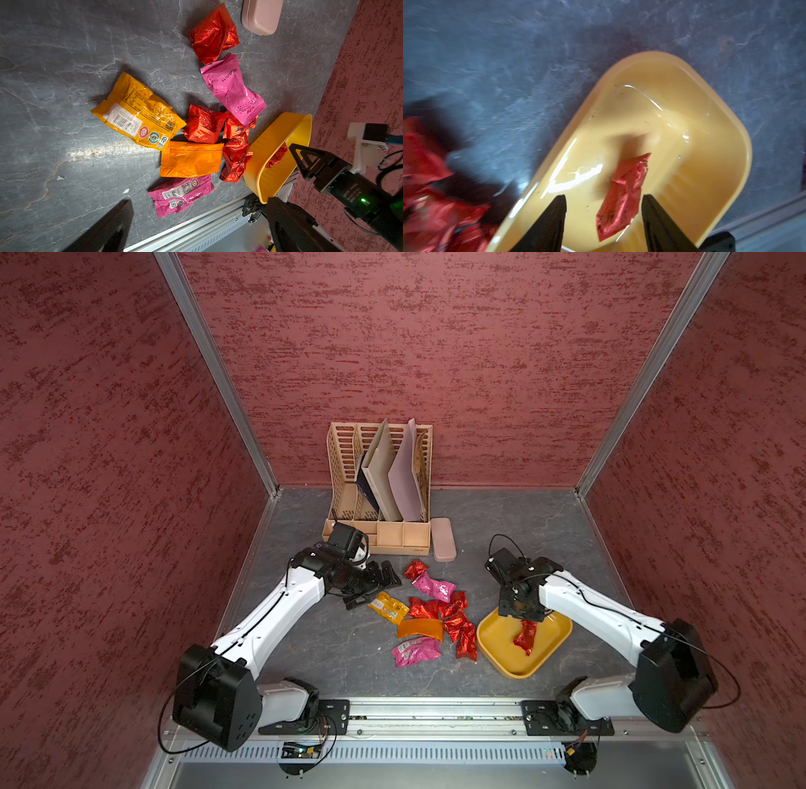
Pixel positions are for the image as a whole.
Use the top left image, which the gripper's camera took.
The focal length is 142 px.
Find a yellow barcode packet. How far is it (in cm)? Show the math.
Position in the image: (139, 115)
Edge pixels: (111, 92), (169, 141)
Size in pixels = sqrt((169 - 111)^2 + (141 - 92)^2) = 76 px
Actual size: about 9.2 cm
Distance = focal length * actual size / size in pixels = 142 * 9.2 / 76 = 17.2 cm
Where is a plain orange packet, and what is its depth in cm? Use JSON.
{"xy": [192, 161], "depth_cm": 23.3}
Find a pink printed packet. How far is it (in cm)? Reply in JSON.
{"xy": [180, 194], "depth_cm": 23.4}
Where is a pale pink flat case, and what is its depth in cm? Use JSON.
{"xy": [261, 15], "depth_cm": 22.3}
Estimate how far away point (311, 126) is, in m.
0.400
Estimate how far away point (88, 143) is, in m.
0.169
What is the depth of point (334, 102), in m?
0.586
